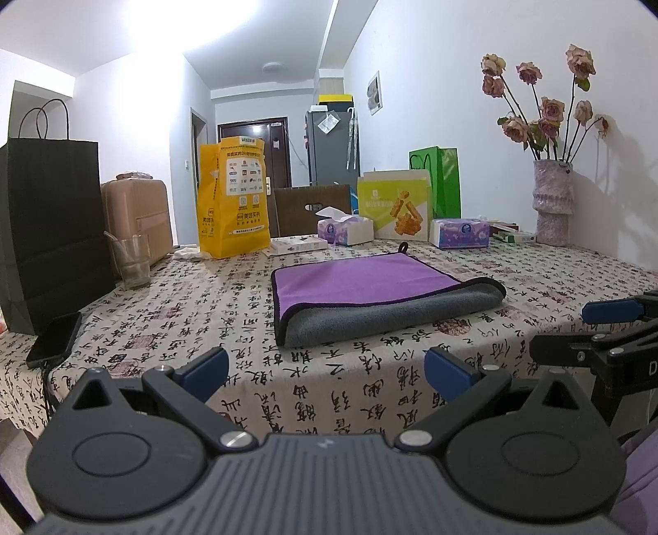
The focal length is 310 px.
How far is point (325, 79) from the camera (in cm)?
357.3
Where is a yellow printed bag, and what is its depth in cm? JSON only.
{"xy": [231, 205], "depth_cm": 72.7}
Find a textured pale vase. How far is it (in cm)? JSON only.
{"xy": [554, 186], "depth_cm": 63.5}
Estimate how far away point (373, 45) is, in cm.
217.4
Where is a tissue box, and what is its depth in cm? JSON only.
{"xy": [344, 229], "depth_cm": 78.7}
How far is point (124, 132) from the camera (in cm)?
240.5
